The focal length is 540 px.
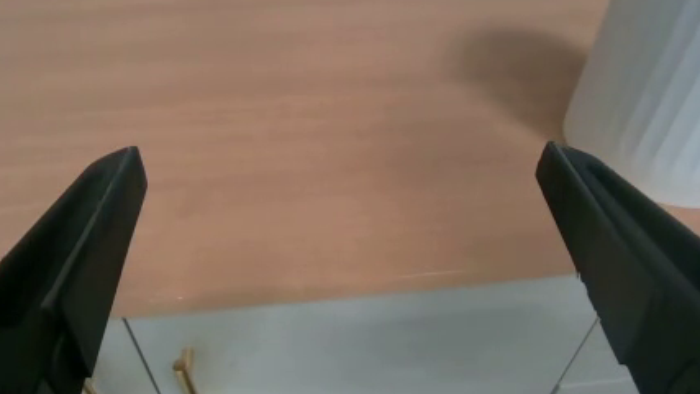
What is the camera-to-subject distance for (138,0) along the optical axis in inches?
27.60

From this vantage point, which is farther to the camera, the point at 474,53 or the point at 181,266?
the point at 474,53

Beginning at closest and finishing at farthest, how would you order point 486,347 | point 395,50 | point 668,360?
1. point 668,360
2. point 486,347
3. point 395,50

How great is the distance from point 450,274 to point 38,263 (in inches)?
13.06

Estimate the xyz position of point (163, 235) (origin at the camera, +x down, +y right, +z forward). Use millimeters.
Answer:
(30, -146, 402)

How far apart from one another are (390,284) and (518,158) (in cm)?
18.7

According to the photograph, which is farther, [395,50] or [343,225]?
[395,50]

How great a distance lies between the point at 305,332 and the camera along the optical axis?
0.41 meters

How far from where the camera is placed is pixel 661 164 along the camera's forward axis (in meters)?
0.42

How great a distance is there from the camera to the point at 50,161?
459mm

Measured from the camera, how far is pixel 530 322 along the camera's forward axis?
47.6cm

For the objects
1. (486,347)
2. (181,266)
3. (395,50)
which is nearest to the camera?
(181,266)

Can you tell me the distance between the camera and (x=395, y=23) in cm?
66.9

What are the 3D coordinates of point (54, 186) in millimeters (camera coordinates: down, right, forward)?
(-9, -256, 437)

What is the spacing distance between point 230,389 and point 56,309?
0.43 m

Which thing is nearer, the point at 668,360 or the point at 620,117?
the point at 668,360

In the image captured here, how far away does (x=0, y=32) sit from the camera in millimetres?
631

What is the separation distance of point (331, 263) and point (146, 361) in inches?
6.59

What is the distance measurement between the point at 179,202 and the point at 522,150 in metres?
0.31

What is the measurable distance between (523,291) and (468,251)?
0.06 m

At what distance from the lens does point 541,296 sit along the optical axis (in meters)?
0.44

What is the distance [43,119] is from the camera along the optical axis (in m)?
0.50

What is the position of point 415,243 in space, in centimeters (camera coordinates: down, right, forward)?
(3.5, 4.9, 40.9)
